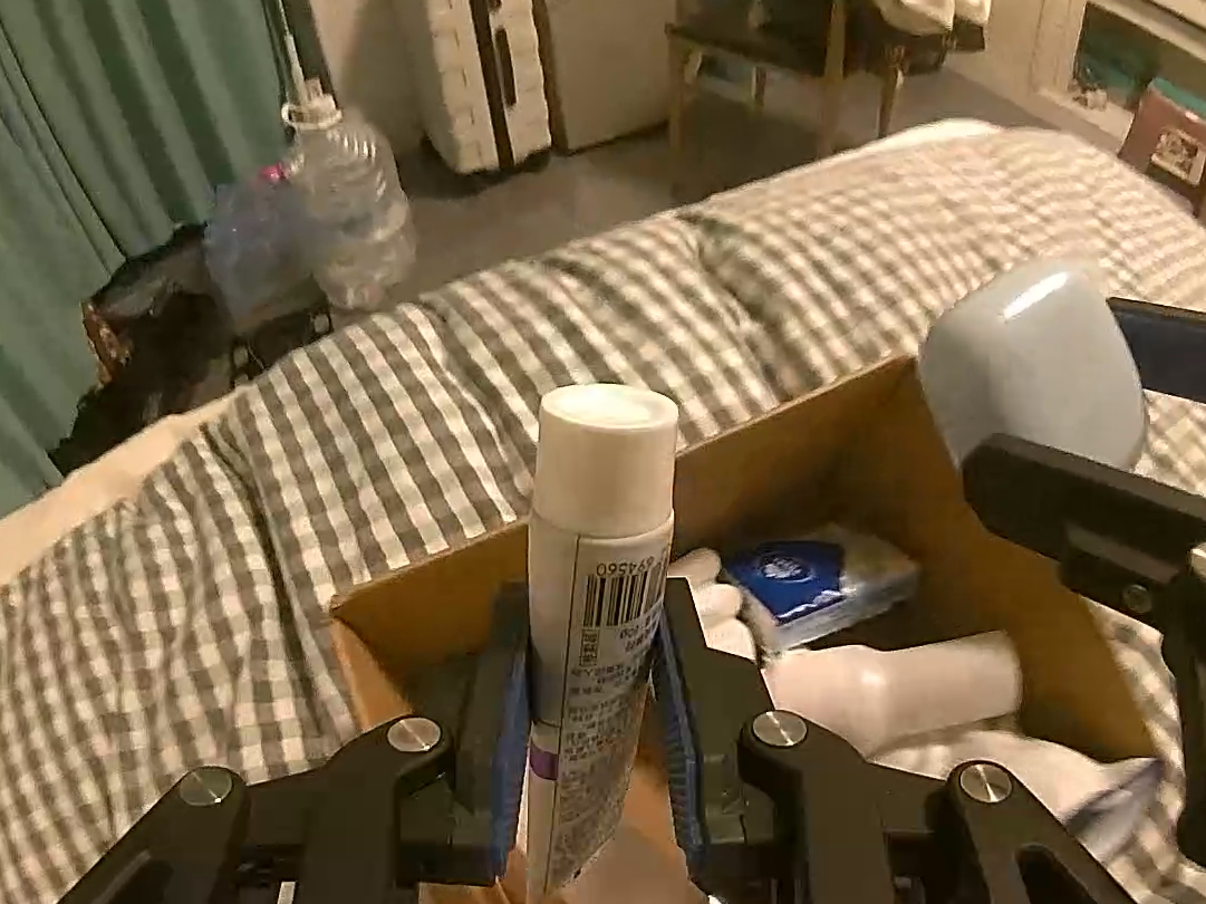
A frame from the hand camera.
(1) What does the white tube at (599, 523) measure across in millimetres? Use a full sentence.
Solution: The white tube at (599, 523) measures 18mm across.
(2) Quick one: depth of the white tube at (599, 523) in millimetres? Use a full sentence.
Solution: Measured from the camera, the white tube at (599, 523) is 89mm away.
